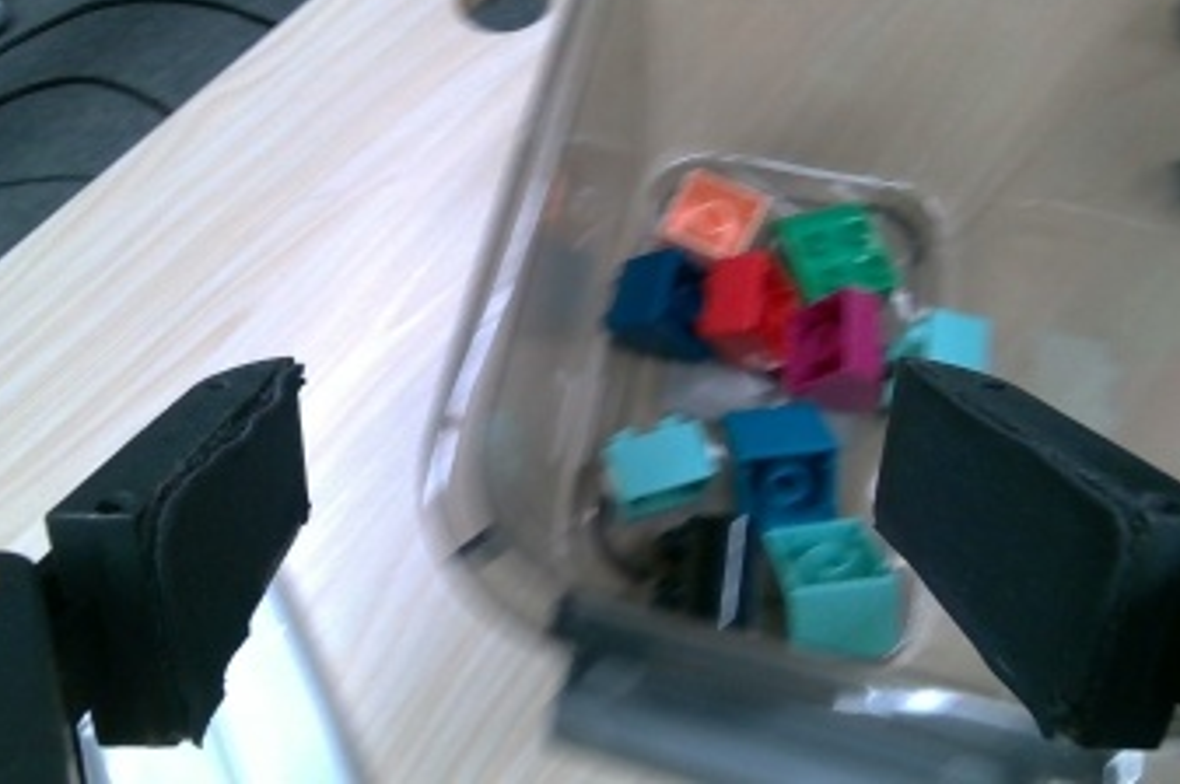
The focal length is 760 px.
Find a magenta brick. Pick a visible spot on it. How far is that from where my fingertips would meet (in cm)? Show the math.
Where the fingertips would meet: at (593, 414), depth: about 11.4 cm
Magenta brick: at (835, 365), depth: about 26.2 cm
Forward = object depth - fingertip depth = 26.2 - 11.4 = 14.8 cm
Right of the fingertips: about 9.6 cm
Down from the fingertips: about -0.7 cm
Distance = sqrt(forward^2 + right^2 + down^2) = sqrt(14.8^2 + 9.6^2 + (-0.7)^2) = 17.7 cm
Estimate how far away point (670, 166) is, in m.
0.332
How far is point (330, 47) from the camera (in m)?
0.382
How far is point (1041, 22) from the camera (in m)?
0.239
